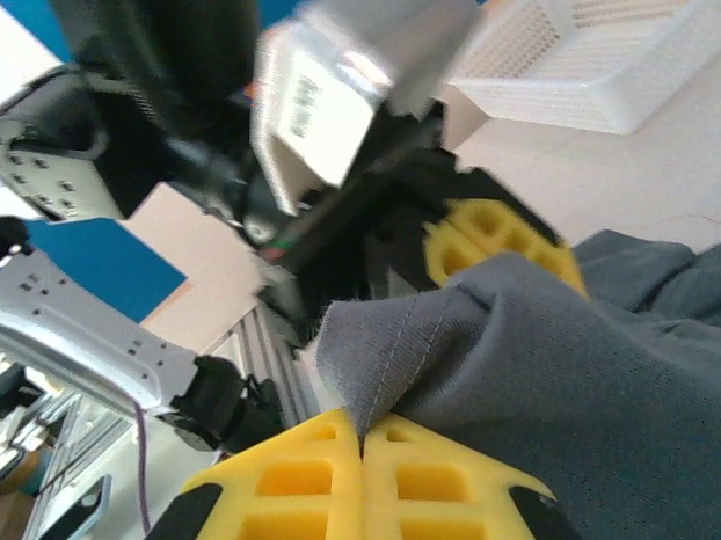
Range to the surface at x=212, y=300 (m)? 0.791 meters or so.
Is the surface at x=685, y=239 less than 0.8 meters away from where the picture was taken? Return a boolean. true
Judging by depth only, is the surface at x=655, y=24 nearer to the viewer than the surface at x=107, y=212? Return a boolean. false
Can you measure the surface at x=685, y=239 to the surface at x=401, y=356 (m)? The distance is about 0.414 meters.
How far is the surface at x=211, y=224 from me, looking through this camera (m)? 0.730 meters or so.
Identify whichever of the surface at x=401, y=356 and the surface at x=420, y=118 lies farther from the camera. The surface at x=420, y=118 is the more distant one.
